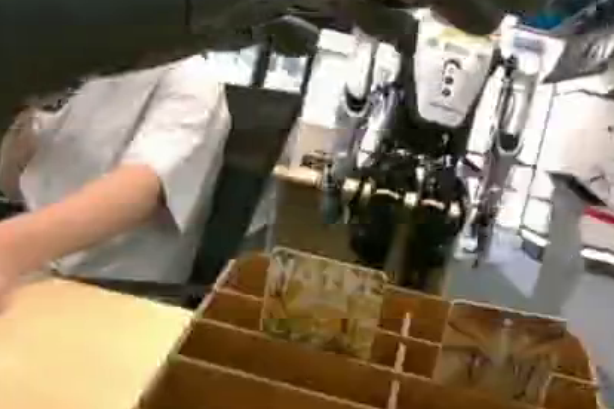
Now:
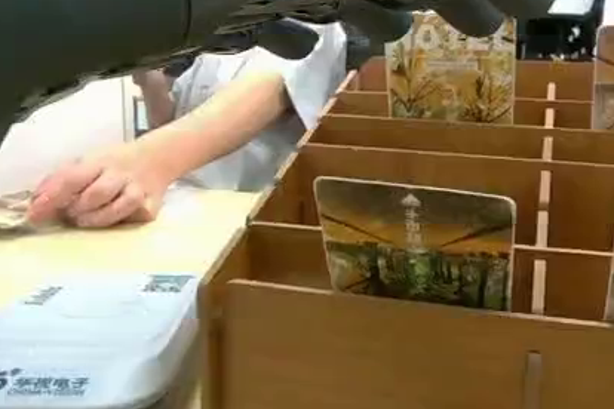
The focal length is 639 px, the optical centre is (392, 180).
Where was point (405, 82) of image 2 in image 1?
[280, 305]
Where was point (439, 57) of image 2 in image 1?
[315, 293]
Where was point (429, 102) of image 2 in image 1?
[298, 326]
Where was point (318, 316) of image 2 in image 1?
out of view
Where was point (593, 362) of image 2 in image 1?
out of view
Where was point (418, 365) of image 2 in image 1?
out of view
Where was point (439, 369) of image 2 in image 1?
out of view
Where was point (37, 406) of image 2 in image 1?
out of view
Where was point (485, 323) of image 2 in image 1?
out of view
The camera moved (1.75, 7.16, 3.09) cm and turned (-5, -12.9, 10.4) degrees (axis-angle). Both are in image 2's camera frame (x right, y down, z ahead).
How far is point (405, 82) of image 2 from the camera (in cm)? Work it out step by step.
Same point in image 1: (280, 305)
Lens distortion: small
Without the rotation = (280, 305) rotated by (5, 12.9, -10.4) degrees = (444, 252)
Shift in y = 252 - 82 = 170 px
Pixels from centre = 252 - 180 = 72 px
Depth = (focal length * move down - pixels from centre * move ahead) / shift = (639 * 7.16 - 72 * 3.09) / 170 = (4575.24 - 222.48) / 170 = 4352.76 / 170 = 25.6 cm
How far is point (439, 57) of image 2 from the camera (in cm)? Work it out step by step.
Same point in image 1: (315, 293)
Lens distortion: small
Without the rotation = (315, 293) rotated by (5, 12.9, -10.4) degrees = (475, 235)
Shift in y = 235 - 57 = 178 px
Pixels from centre = 235 - 180 = 55 px
Depth = (focal length * move down - pixels from centre * move ahead) / shift = (639 * 7.16 - 55 * 3.09) / 178 = (4575.24 - 169.95) / 178 = 4405.29 / 178 = 24.7 cm
